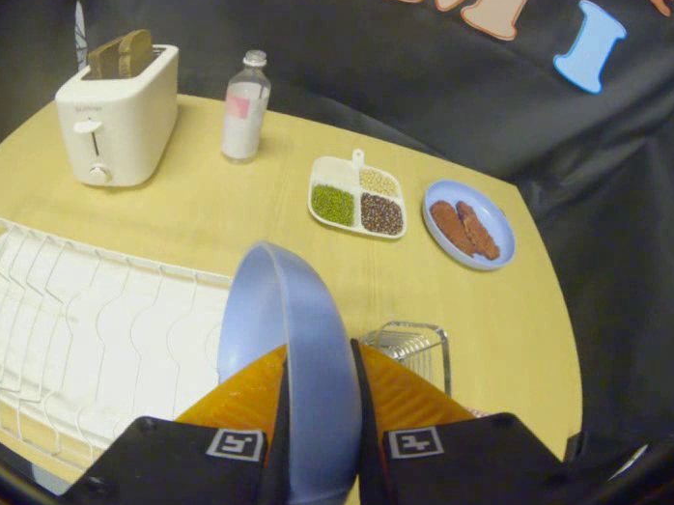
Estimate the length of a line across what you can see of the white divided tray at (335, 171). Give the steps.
Actual size ~ 15.4 cm
Opposite edges: (310, 181), (403, 200)
Apparent size = sqrt((403 - 310)**2 + (200 - 181)**2) = 95 px
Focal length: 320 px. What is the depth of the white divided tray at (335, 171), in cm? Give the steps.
Depth = focal length * actual size / apparent size = 320 * 15.4 / 95 = 51.9 cm
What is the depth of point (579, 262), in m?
0.772
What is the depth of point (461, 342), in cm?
37.7
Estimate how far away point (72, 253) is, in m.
0.277
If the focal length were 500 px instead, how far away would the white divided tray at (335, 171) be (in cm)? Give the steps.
Depth = focal length * actual size / apparent size = 500 * 15.4 / 95 = 81.1 cm
